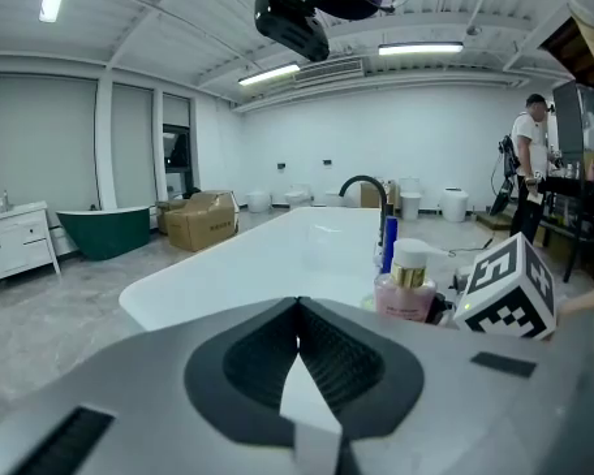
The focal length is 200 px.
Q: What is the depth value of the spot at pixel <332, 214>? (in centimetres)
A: 152.7cm.
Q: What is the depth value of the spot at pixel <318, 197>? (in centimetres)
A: 404.0cm.
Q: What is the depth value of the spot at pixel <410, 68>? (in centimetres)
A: 247.5cm.
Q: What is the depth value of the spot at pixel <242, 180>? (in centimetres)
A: 444.6cm.
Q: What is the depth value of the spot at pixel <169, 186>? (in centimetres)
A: 324.1cm.
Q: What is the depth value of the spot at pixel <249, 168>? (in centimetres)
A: 443.9cm.
